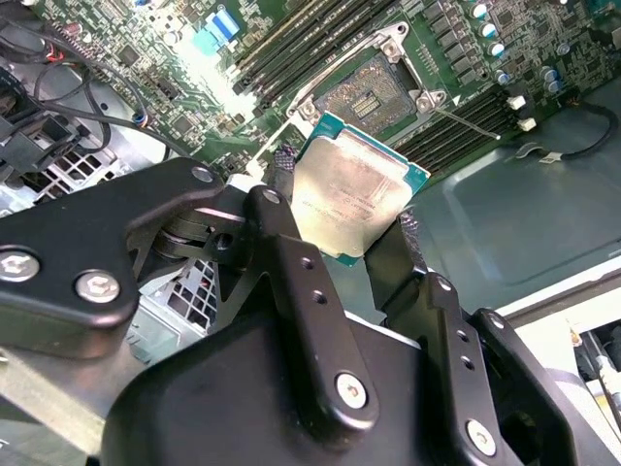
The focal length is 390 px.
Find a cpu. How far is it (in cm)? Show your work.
Pixel: (358, 185)
Opposite edges: (296, 163), (392, 222)
Size in pixels = sqrt((392 - 296)**2 + (222 - 163)**2) = 113 px
Real size ~ 4.2 cm
Depth = focal length * real size / size in pixels = 390 * 4.2 / 113 = 14.5 cm
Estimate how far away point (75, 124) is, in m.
0.318
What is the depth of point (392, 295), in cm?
13.0
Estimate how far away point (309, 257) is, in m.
0.090
